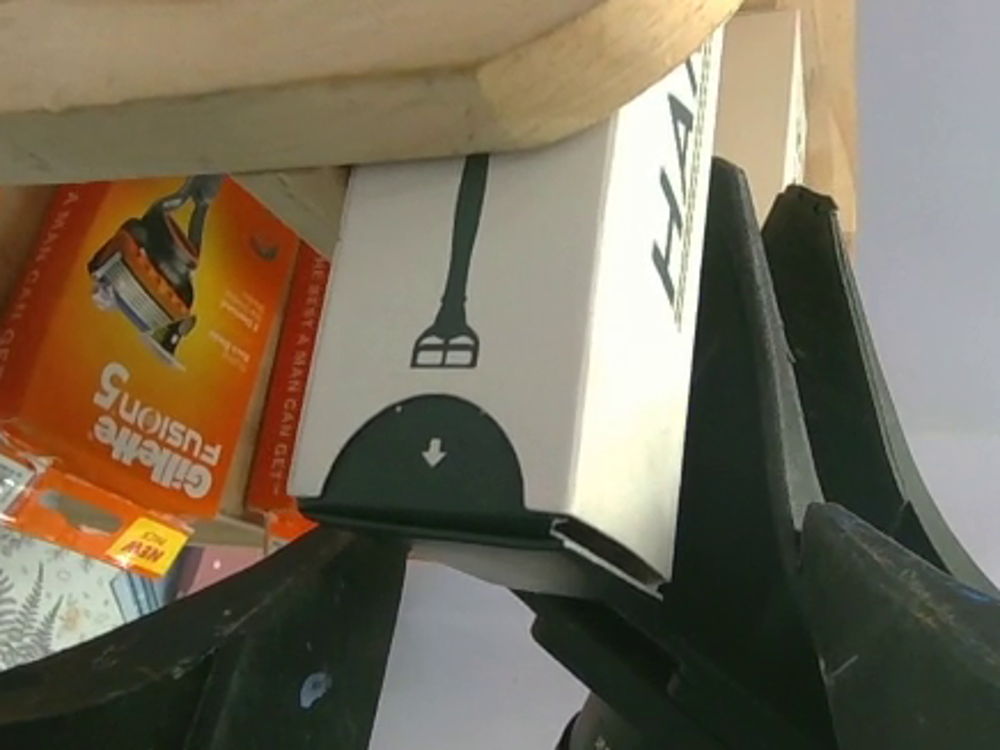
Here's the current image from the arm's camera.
Which side should I shove the orange pack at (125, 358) from, left or right, so it slides out of the frame across the more distant side edge?
left
Which way should the orange pack slide to reach the farther side edge of the photo, right or left?
right
